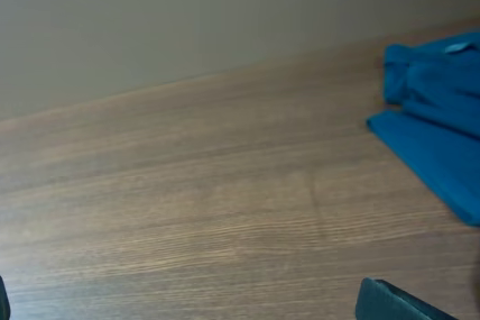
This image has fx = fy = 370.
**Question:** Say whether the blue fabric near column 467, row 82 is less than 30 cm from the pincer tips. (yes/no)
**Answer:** No

